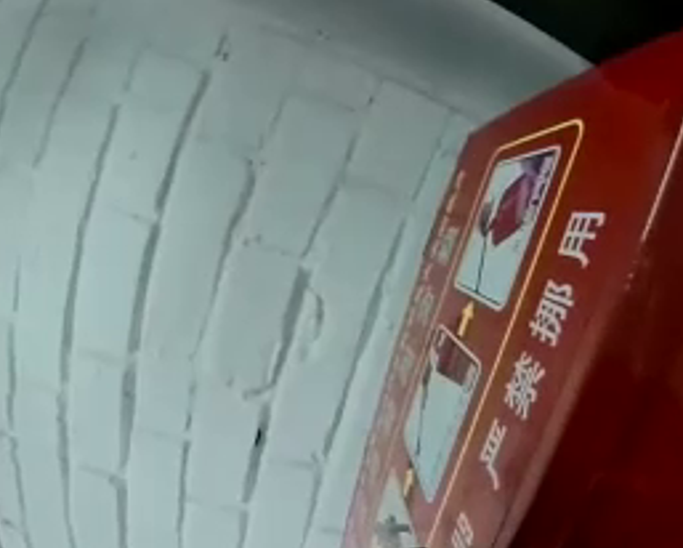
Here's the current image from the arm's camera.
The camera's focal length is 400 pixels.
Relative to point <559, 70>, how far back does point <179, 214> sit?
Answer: 0.060 meters.
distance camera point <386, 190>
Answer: 0.313 meters.
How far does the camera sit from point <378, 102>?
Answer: 0.306 meters.
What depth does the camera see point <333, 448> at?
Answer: 0.351 meters.
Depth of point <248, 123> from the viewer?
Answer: 0.321 meters.
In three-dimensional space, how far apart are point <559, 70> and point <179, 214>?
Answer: 0.311 meters.
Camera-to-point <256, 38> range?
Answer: 0.312 meters.
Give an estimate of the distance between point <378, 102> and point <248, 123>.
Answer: 0.096 meters.
